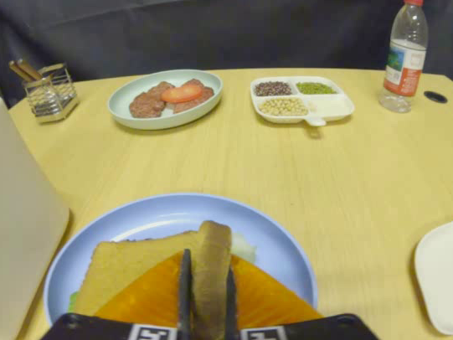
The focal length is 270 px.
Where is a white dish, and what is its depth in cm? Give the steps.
Position in the image: (178, 76)
Edge pixels: (110, 110), (221, 88)
Size in the image = √((221 − 110)² + (110 − 88)²) = 113 px
Physical size ≈ 20.3 cm
Distance = focal length × physical size / size in the image = 270 × 20.3 / 113 = 48.5 cm
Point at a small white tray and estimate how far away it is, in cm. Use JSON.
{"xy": [331, 107], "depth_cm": 39.8}
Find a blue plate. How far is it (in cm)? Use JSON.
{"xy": [160, 216], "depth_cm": 23.4}
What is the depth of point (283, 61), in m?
0.707
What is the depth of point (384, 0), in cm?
55.9
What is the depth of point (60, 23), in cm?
62.7
